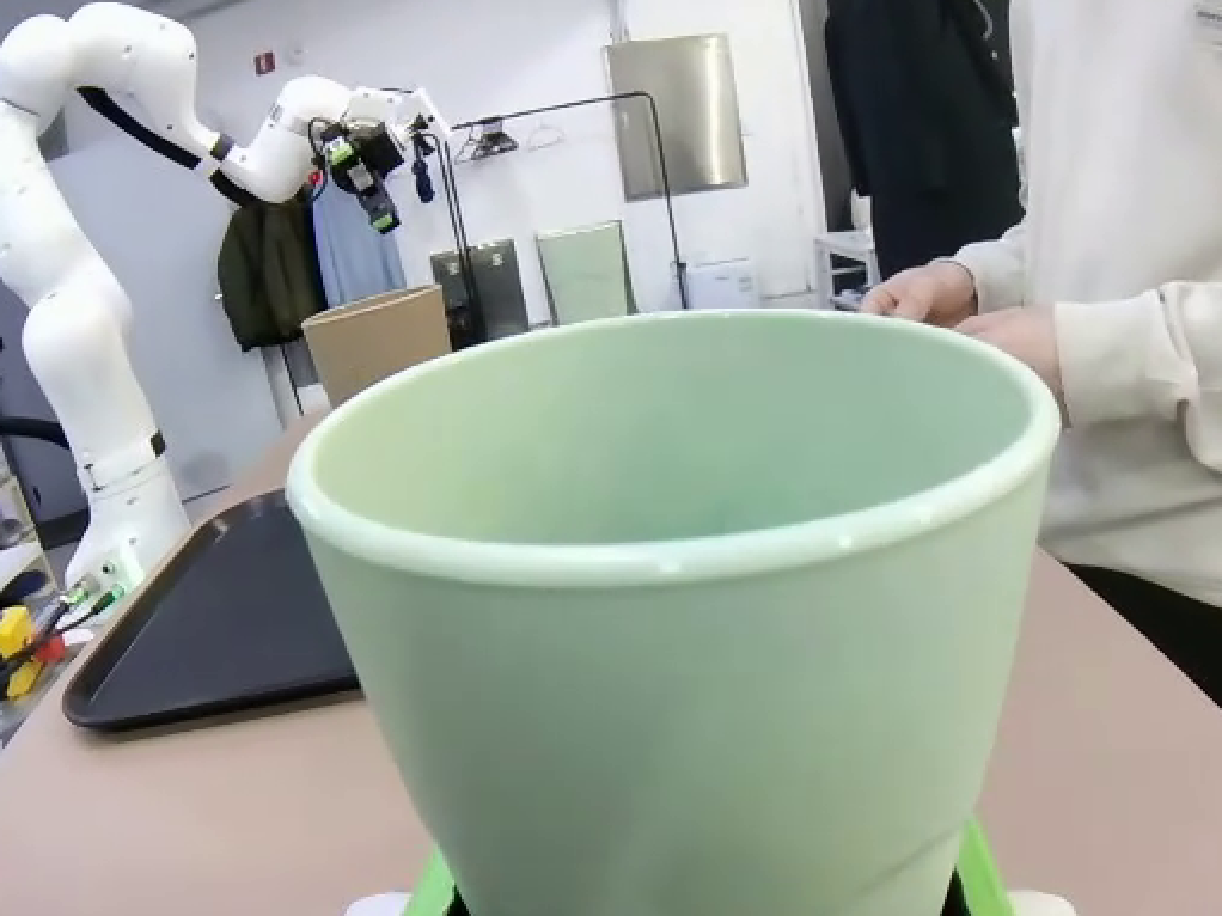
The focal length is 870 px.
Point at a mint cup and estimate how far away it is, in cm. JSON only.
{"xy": [673, 575], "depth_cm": 5.7}
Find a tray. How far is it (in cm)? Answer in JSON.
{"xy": [230, 630], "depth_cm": 47.0}
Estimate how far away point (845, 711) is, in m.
0.066
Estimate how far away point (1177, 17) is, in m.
0.394
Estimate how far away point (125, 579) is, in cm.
82.9
